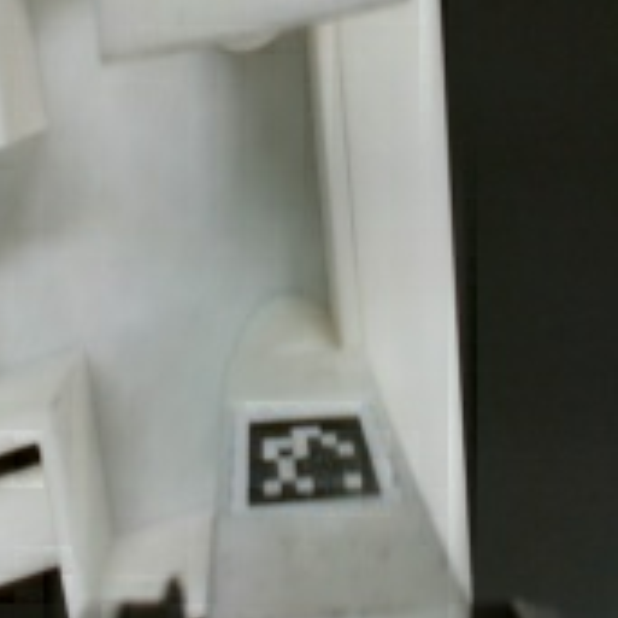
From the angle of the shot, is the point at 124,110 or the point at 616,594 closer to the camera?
the point at 124,110

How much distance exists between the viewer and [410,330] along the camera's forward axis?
0.402ft

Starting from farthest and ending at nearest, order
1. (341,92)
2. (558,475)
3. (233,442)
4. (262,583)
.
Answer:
1. (558,475)
2. (341,92)
3. (233,442)
4. (262,583)

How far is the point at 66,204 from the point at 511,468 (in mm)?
125

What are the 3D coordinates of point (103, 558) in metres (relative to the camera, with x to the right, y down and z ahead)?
(-0.052, 0.035, 0.141)

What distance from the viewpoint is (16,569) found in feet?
0.440

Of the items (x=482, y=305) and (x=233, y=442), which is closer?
(x=233, y=442)

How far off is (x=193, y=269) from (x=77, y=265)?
0.029 meters

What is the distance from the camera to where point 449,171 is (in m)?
0.149

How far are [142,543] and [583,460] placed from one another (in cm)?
12.2

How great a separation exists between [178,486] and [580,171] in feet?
0.376

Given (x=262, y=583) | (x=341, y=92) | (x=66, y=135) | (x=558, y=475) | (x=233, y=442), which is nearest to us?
(x=262, y=583)

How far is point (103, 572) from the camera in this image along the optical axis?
140 mm

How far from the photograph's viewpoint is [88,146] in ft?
0.452

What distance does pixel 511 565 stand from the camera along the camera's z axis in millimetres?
166

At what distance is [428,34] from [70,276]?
3.60 inches

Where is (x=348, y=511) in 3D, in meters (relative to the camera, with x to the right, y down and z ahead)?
(0.005, 0.015, 0.075)

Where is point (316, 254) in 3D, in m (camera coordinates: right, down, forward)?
(0.002, -0.008, 0.147)

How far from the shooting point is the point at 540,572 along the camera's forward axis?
0.549ft

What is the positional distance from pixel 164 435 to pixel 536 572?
10.8cm

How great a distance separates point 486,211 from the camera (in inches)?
5.95

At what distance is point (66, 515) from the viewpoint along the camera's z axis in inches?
4.85

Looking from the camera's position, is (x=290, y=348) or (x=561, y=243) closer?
(x=290, y=348)
